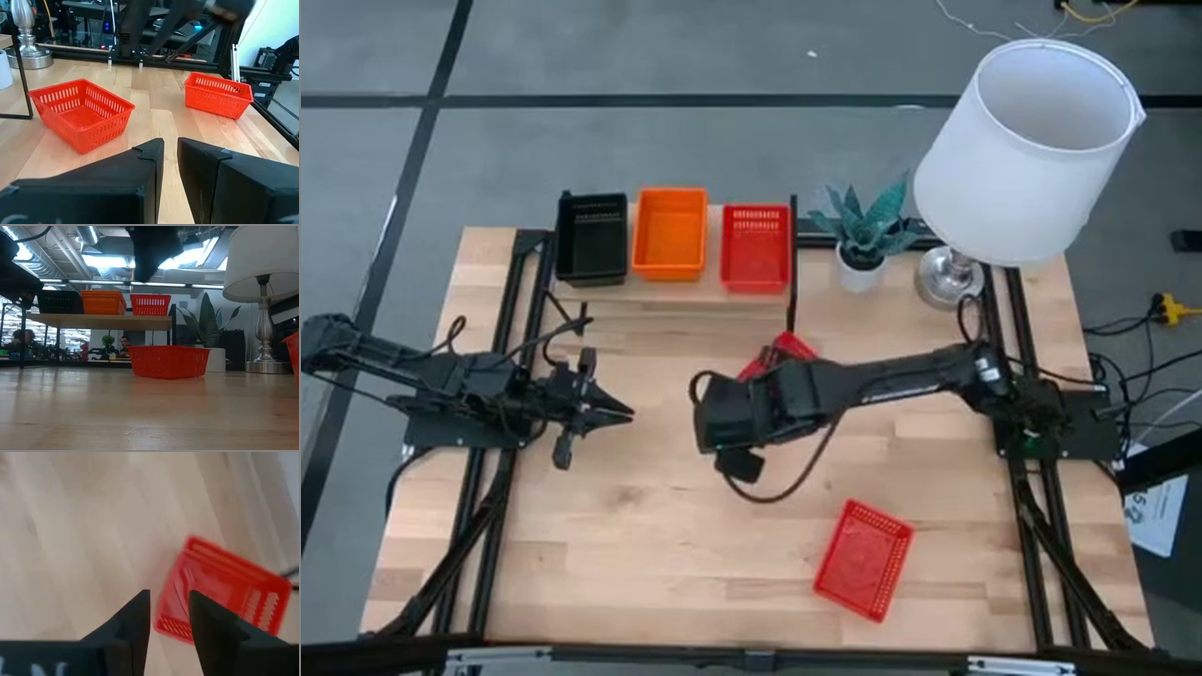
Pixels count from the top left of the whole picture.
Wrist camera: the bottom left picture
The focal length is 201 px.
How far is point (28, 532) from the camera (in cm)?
24.3
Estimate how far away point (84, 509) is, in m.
0.258
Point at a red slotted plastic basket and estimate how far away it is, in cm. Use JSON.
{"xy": [220, 596], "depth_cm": 29.1}
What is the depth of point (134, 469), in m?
0.274
